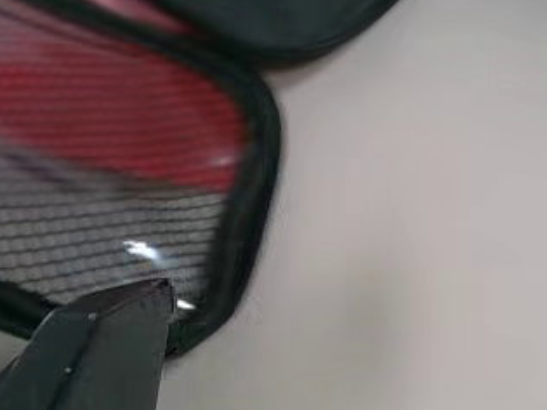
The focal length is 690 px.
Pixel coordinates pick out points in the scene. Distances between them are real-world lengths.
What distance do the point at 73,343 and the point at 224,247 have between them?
0.395ft

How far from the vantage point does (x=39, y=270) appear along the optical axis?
0.165m

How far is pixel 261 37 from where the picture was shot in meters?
0.239

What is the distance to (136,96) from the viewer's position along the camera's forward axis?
0.217 metres

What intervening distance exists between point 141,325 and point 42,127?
12.1cm

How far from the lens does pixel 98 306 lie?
8.3 centimetres

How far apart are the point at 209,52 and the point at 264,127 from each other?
0.034 metres

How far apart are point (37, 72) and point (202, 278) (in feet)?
0.262

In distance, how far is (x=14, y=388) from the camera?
2.67 inches

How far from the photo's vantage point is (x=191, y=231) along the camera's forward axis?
0.195 metres

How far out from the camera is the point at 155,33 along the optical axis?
23.3 cm

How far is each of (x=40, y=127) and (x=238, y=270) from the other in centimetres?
6.7

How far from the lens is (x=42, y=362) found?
71mm

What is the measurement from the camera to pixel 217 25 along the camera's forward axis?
0.238 m

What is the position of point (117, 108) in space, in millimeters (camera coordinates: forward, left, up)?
(212, 46, 28)

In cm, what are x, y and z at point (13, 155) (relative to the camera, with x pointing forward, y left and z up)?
(18.6, 6.7, 1.3)

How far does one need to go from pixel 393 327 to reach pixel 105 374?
120 millimetres

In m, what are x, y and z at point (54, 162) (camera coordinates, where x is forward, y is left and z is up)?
(0.191, 0.058, 0.011)
